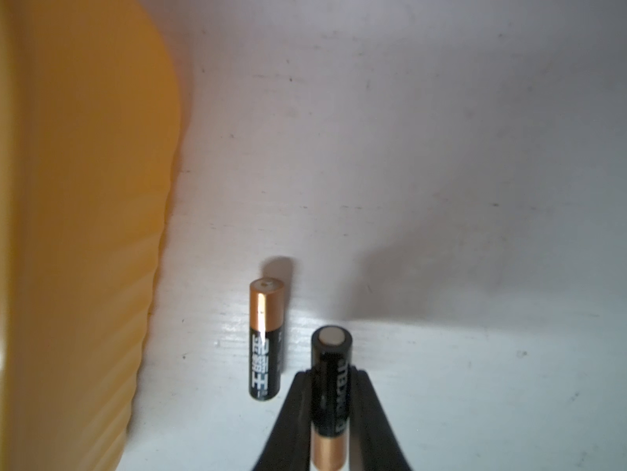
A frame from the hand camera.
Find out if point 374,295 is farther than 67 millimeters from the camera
yes
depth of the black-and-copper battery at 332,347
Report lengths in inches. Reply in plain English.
Seen from the camera, the black-and-copper battery at 332,347 lies at a depth of 3.2 inches.
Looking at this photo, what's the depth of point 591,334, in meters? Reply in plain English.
Point 591,334 has a depth from the camera of 0.101 meters.
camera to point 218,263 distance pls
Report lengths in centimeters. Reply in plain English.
The camera sees point 218,263 at a depth of 11.2 centimeters.
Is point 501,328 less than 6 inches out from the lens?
yes
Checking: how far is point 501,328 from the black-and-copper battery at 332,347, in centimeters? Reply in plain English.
The 3D distance between point 501,328 and the black-and-copper battery at 332,347 comes to 7.6 centimeters.
